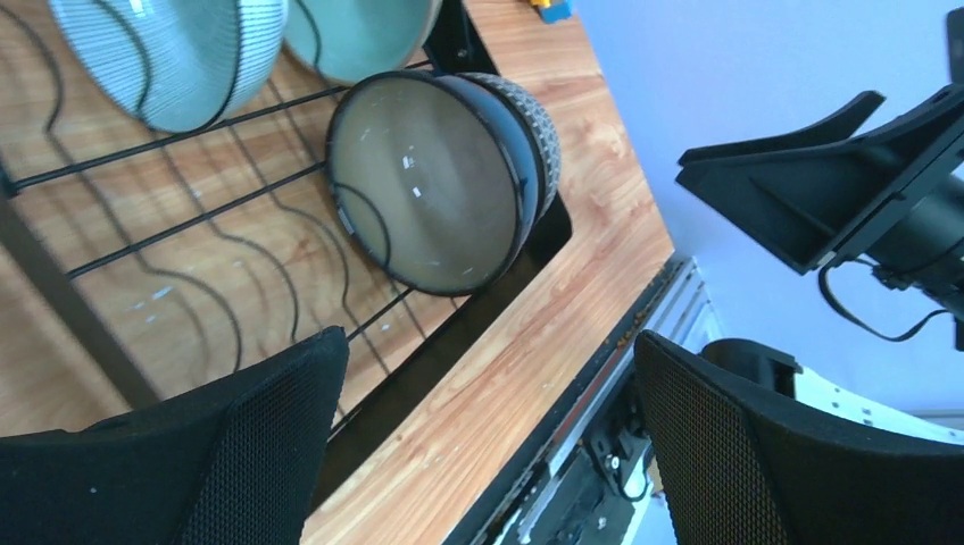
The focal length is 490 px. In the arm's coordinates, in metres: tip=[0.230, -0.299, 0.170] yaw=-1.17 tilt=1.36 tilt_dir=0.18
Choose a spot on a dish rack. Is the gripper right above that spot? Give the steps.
Dish rack: pixel (189, 258)
Going straight down, the gripper lands at: (273, 393)
Gap right in the picture ≈ -0.055 m
Gap up in the picture ≈ 0.058 m
Picture right, in the arm's axes = (cos(yaw), sin(yaw)) = (cos(-1.17), sin(-1.17)) = (0.390, -0.921)
Picture up, in the arm's axes = (-sin(yaw), cos(yaw)) = (0.921, 0.390)
Move = gap right × picture right + gap up × picture up = -0.055 × (0.390, -0.921) + 0.058 × (0.921, 0.390) = (0.032, 0.073) m
Target = tip + move = (0.230, -0.299) + (0.032, 0.073) = (0.262, -0.226) m
Length of the move = √(0.032² + 0.073²) = 0.080 m
Lined up (within 0.02 m)? 0.080 ≥ 0.02, so no
